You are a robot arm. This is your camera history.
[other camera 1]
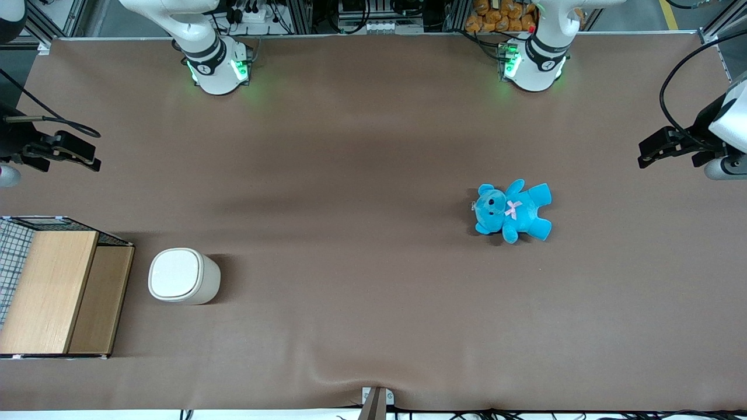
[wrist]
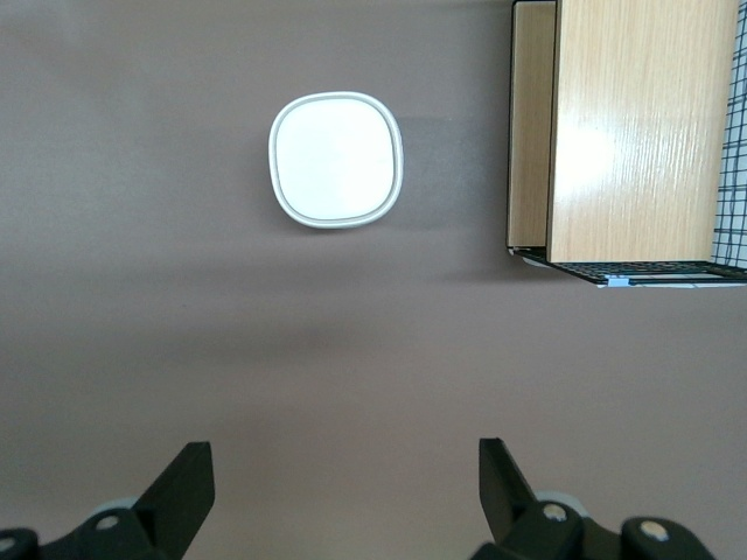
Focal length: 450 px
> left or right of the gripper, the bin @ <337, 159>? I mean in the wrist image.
left
